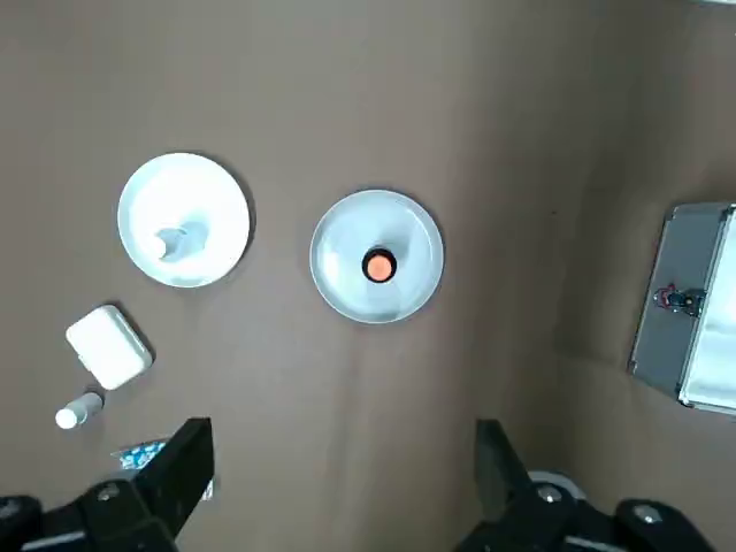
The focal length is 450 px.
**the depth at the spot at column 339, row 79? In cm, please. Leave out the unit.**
60.6

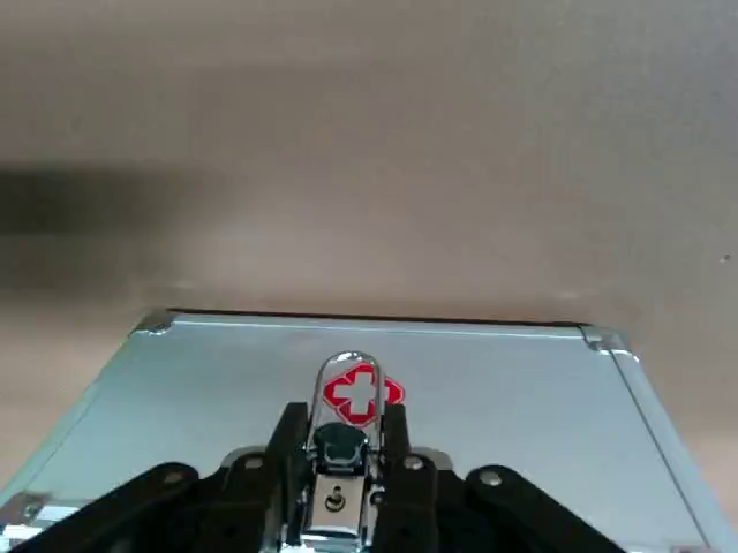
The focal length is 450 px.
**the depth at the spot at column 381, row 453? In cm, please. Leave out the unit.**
15.0

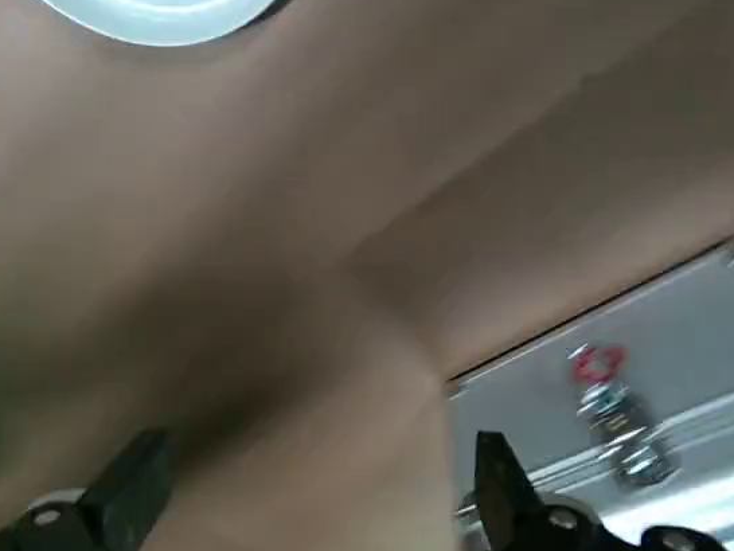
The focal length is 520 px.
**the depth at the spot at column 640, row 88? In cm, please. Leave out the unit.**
30.0

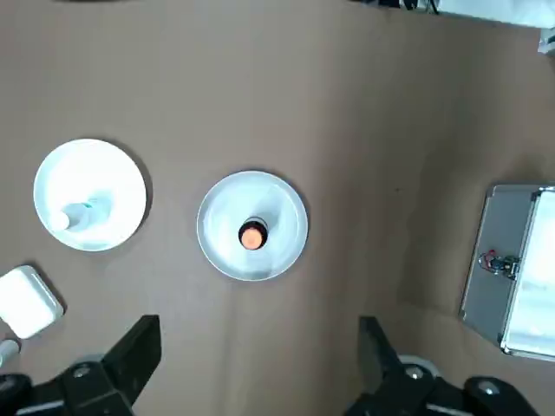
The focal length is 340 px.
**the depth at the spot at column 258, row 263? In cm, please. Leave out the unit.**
57.9

